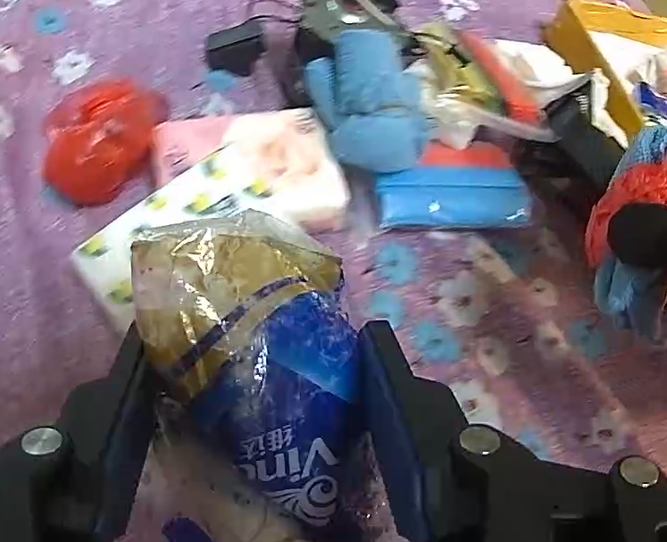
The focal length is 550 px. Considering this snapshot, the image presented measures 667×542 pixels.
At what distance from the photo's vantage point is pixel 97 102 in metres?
0.208

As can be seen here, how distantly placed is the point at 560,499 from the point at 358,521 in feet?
0.159

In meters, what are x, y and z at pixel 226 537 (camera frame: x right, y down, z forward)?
(-0.021, 0.057, 0.105)

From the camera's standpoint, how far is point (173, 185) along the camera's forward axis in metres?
0.187

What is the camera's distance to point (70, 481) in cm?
7.2

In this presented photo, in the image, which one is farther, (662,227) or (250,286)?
(662,227)

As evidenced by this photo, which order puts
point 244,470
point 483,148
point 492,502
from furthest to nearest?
point 483,148, point 244,470, point 492,502

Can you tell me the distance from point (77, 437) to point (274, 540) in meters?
0.047

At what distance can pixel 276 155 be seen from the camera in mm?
226

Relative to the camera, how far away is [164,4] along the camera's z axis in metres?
0.300

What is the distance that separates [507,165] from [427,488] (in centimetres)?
22.7

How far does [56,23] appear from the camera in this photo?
0.886 ft

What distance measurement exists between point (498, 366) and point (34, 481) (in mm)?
204

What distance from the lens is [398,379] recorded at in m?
0.102

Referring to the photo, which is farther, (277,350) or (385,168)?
(385,168)

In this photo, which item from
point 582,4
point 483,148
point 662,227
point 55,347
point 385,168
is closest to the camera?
point 662,227

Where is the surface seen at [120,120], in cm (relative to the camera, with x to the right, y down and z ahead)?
(-8.6, -6.0, 20.5)

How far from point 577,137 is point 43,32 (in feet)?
0.997

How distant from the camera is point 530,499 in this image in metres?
0.071

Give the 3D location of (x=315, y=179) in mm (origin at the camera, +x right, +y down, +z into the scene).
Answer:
(-7, -37, 224)

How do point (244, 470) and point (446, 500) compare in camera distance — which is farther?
point (244, 470)

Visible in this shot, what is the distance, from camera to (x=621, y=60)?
1.327 feet

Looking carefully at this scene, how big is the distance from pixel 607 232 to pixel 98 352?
7.17 inches
